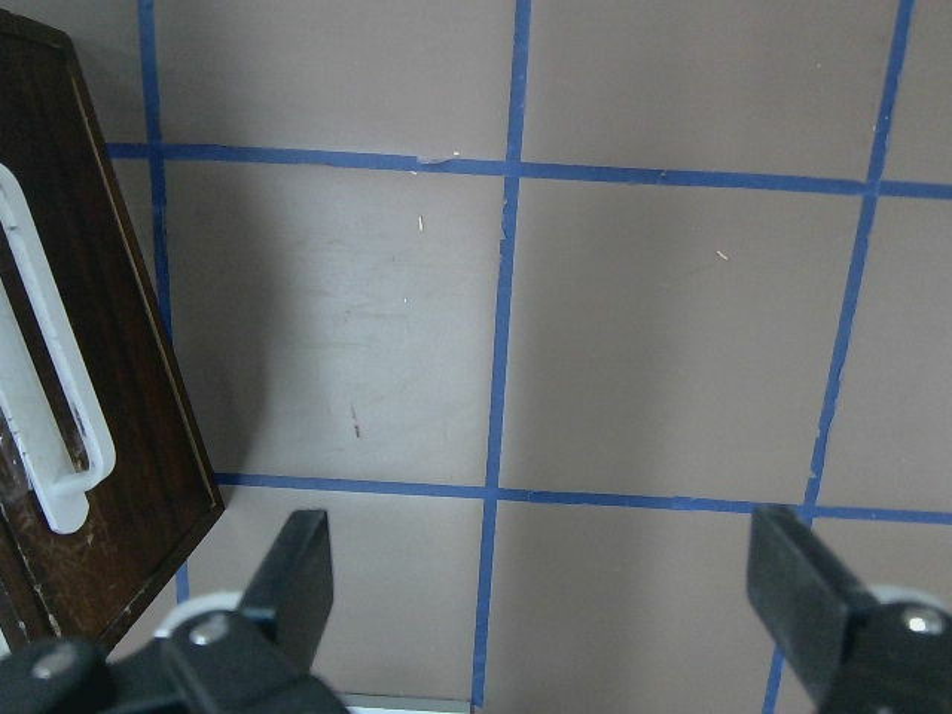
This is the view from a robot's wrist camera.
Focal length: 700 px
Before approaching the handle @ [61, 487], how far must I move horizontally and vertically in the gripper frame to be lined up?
left: 22.8 cm and down: 6.6 cm
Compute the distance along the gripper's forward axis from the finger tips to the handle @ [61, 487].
about 17.2 cm
